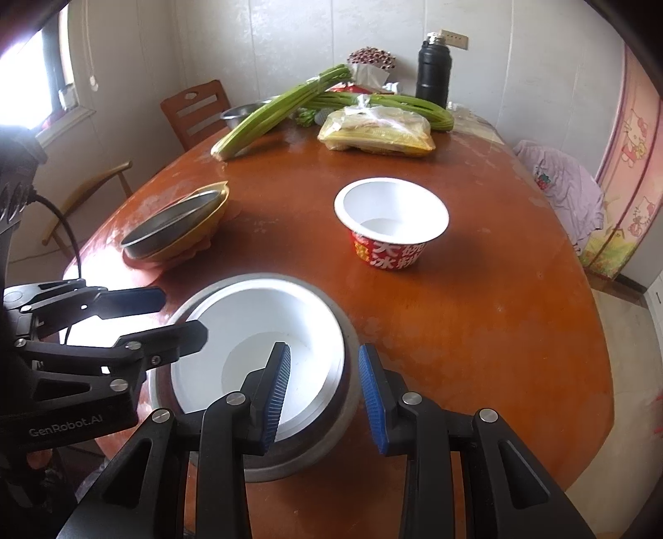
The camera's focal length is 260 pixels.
**Is the steel bowl at 332,427 in excess of 5.8 cm from the lens?
[a] No
[b] Yes**
[b] Yes

**The white bowl at 257,332 and the red paper bowl at 392,224: which is further from the camera?
[a] the white bowl
[b] the red paper bowl**
[b] the red paper bowl

**hey which is further back, pixel 160,333 or the steel plate at 174,228
[a] the steel plate at 174,228
[b] pixel 160,333**
[a] the steel plate at 174,228

**Give me the range from the camera to pixel 456,401.
[a] 27 cm
[b] 17 cm
[c] 44 cm
[d] 10 cm**
[b] 17 cm

**How much more depth does pixel 319,120 have than pixel 248,219?
[a] 103 cm
[b] 21 cm
[c] 10 cm
[d] 47 cm**
[b] 21 cm

**Depth estimate for pixel 456,443, please.
[a] 25 cm
[b] 6 cm
[c] 13 cm**
[b] 6 cm

